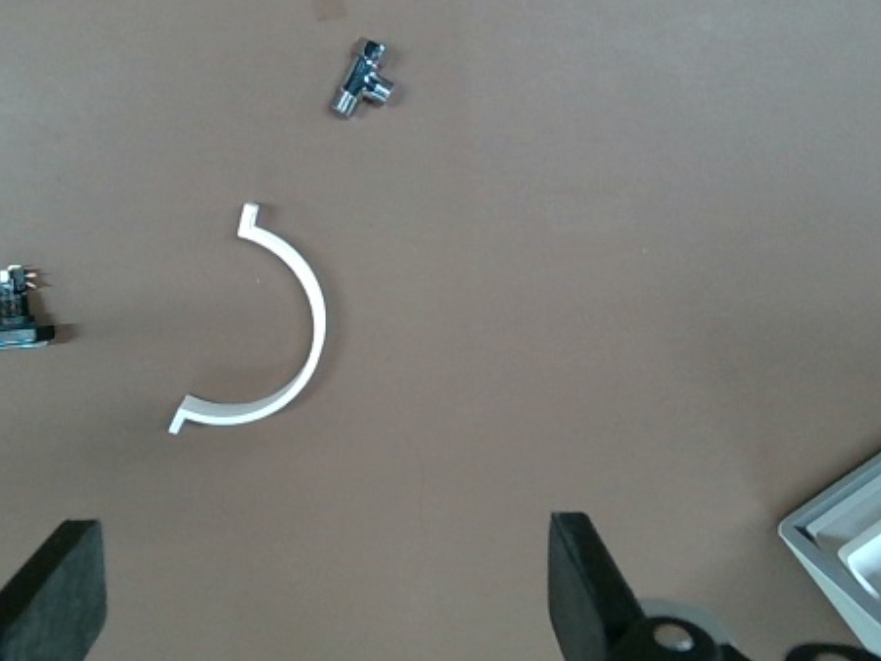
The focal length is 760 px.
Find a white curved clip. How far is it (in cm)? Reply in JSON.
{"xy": [197, 410], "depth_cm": 60.3}
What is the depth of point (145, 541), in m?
0.63
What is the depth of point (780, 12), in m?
0.58
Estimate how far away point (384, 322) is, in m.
0.61
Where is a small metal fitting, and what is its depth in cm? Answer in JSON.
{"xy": [14, 332], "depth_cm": 58.9}
